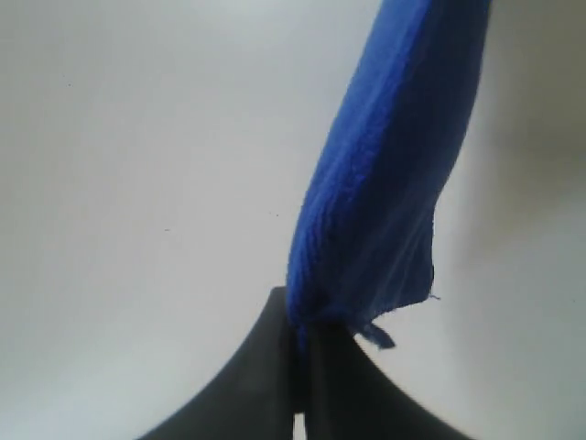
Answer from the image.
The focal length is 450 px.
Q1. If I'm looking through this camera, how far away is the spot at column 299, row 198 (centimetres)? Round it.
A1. 41 cm

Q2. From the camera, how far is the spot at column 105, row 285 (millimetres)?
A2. 452 mm

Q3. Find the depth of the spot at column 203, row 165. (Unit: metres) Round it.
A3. 0.44 m

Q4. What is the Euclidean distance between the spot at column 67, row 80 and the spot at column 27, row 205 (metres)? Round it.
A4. 0.14 m

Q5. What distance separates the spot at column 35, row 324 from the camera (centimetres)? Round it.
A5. 47 cm

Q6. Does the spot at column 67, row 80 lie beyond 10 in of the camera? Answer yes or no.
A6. yes

